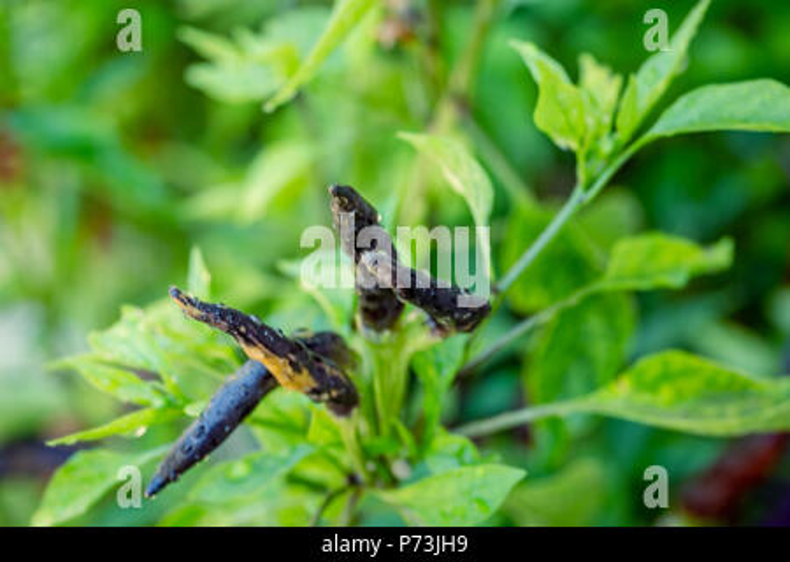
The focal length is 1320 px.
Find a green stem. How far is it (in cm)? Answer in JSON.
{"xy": [567, 213], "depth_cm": 26.6}
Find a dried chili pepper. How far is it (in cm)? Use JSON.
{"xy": [278, 353], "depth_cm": 23.6}
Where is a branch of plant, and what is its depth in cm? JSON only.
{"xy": [524, 329], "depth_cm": 28.9}
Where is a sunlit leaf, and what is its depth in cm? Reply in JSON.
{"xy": [455, 496], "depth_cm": 25.9}
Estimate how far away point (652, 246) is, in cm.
30.0
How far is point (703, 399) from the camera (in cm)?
28.7
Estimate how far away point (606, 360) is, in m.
0.33
